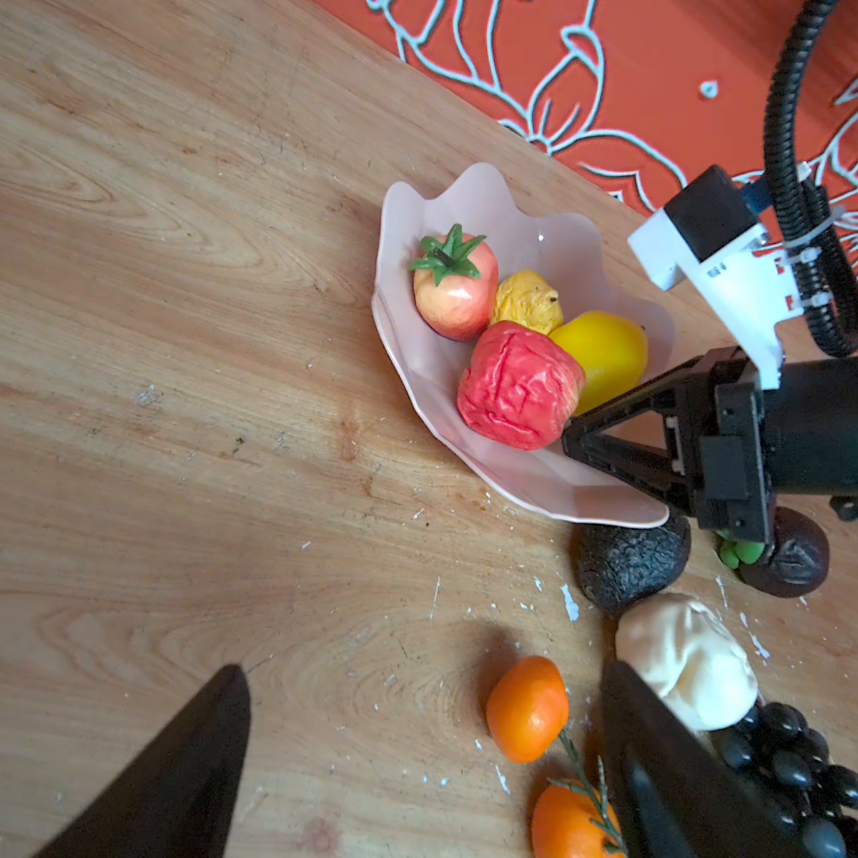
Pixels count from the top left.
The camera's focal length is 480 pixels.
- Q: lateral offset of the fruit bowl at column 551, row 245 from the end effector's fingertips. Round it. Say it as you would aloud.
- eleven centimetres right
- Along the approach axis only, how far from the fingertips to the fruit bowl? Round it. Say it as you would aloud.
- thirty-three centimetres
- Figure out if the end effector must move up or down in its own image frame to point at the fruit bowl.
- up
